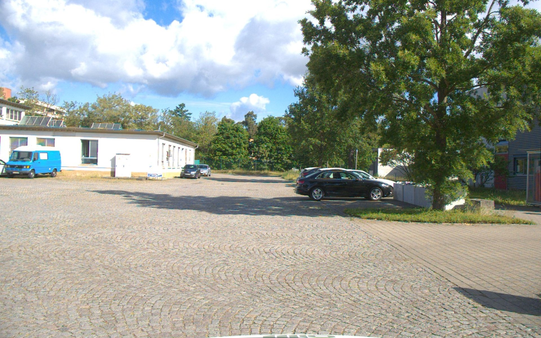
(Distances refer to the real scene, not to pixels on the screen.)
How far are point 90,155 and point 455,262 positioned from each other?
130 ft

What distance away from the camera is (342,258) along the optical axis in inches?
307

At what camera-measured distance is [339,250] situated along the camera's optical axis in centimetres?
855

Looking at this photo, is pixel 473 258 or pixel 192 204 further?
pixel 192 204

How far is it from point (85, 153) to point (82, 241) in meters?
36.8

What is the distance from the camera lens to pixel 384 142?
1356cm

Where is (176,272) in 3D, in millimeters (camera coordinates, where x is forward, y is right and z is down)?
(6492, -1408, 1446)

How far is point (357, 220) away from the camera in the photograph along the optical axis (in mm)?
13580

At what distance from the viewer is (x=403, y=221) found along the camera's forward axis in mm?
13166

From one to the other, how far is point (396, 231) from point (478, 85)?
234 inches

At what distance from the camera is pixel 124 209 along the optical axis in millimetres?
15796

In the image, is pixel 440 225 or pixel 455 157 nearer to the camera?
pixel 440 225

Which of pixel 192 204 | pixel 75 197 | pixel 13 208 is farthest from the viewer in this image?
pixel 75 197

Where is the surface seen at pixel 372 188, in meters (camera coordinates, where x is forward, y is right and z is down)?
(21.95, 4.71, 1.03)

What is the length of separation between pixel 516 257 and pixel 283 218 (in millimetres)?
6818

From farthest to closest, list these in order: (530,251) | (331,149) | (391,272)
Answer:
(331,149) > (530,251) > (391,272)

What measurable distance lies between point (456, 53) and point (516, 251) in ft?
19.1

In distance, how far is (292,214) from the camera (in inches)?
588

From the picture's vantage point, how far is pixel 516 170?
1088 inches

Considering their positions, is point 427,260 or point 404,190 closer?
point 427,260

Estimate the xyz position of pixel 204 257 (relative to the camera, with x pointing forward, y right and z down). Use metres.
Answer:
(7.54, -1.16, 1.43)

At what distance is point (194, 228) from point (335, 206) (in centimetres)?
862

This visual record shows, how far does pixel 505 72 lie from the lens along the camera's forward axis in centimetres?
1338
